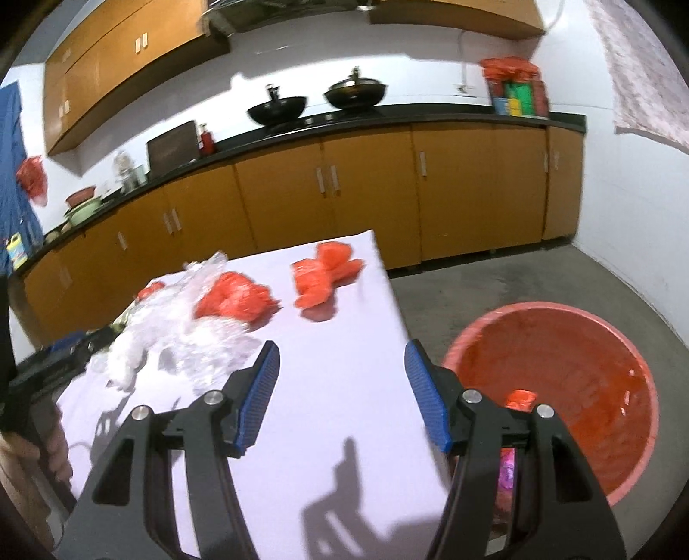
Operator: Am I right that the orange bag at column 323, row 276 is closer to the camera than pixel column 511, row 255, or not? (yes/no)
Robot: yes
Operator: what is distance of the bin at column 560, row 384 to the camera
Tell me briefly.
Robot: It's 27.4cm away.
Operator: How much is the distance from pixel column 125, row 296 to pixel column 220, row 334? Tell me briefly.
Robot: Close to 157.1cm.
Operator: how far away is pixel column 471, row 287 from the camera in this shot
Tell me briefly.
Robot: Its depth is about 113.0cm.
